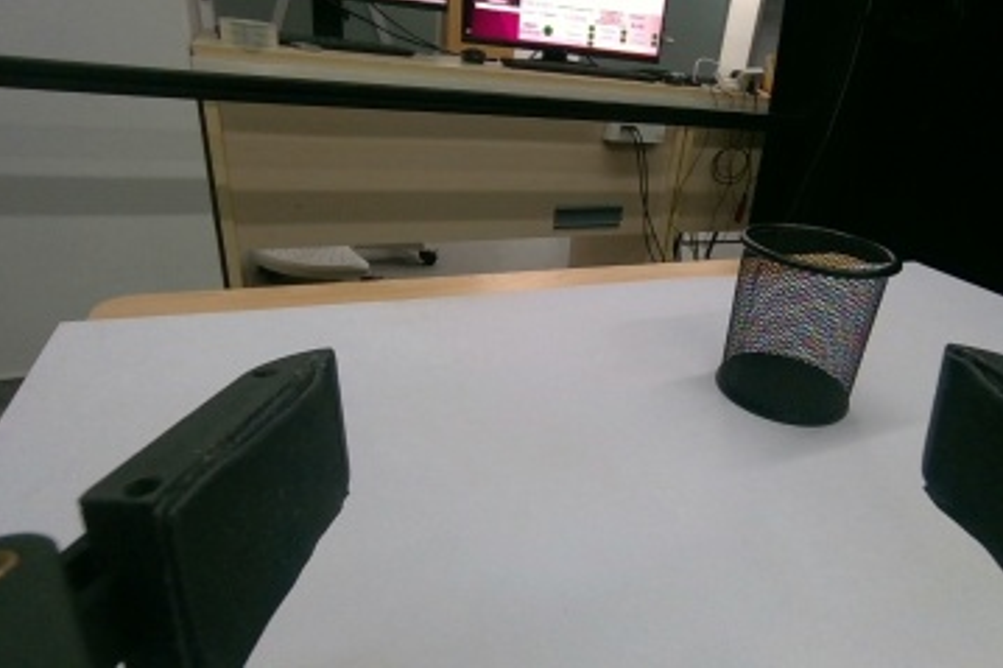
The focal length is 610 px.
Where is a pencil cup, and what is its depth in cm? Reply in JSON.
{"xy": [814, 272], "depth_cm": 31.7}
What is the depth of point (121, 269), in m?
1.211
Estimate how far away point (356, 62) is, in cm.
124.6
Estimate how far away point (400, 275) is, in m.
2.094
